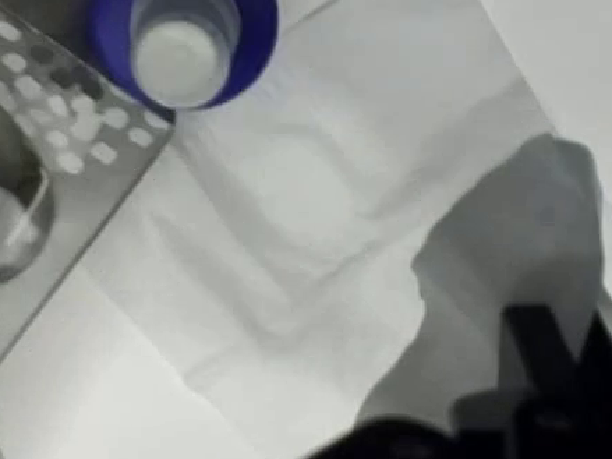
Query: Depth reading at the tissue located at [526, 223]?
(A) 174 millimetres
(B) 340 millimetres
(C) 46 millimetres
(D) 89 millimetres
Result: (A)
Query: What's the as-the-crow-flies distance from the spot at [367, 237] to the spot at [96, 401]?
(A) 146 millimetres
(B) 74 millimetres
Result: (A)
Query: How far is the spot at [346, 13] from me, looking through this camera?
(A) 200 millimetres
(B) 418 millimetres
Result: (B)
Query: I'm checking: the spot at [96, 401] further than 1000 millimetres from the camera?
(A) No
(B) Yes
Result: (A)
